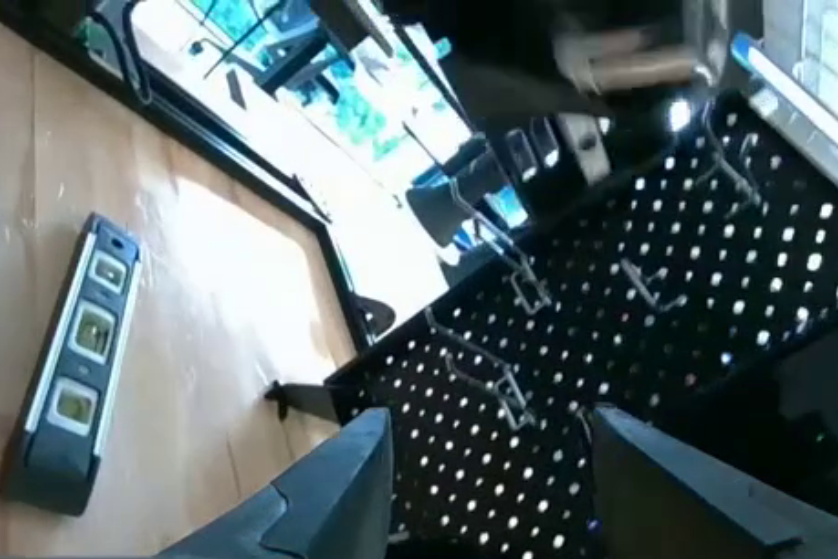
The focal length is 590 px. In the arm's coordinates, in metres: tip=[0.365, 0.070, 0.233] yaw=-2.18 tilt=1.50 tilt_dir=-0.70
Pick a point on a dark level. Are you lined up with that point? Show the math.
Dark level: pixel (73, 366)
Going straight down, the gripper lands: below the image
Offset right in the image: about -0.052 m
Offset up in the image: about 0.194 m
Image right, in the arm's axes = (cos(yaw), sin(yaw)) = (cos(-2.18), sin(-2.18)) = (-0.572, -0.820)
Image up, in the arm's axes = (-sin(yaw), cos(yaw)) = (0.820, -0.572)
Move = offset right * image right + offset up * image up = -0.052 * (-0.572, -0.820) + 0.194 * (0.820, -0.572) = (0.189, -0.068) m
Goal = tip + move = (0.365, 0.070) + (0.189, -0.068) = (0.554, 0.002) m
Length of the move = sqrt(0.189^2 + (-0.068)^2) = 0.201 m
Lined up (within 0.02 m)? 0.201 >= 0.02, so no
